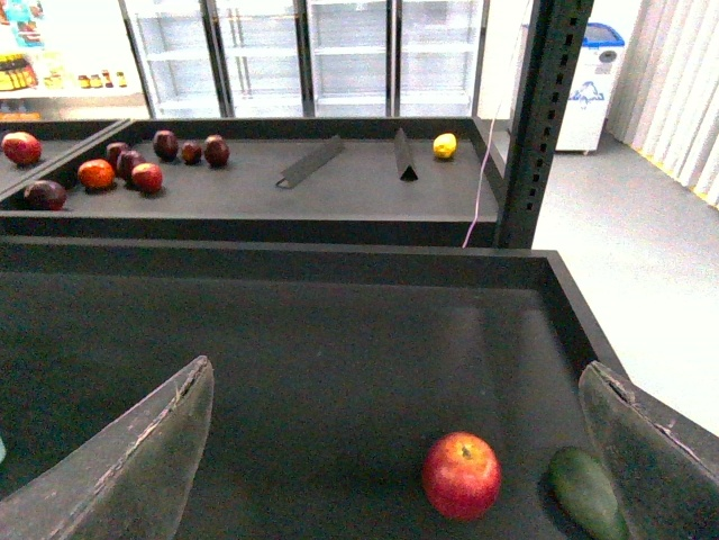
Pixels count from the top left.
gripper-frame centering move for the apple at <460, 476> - 3.6 in to the right, then 12.9 in down
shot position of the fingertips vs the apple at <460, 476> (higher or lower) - higher
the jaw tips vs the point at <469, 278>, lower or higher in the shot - lower
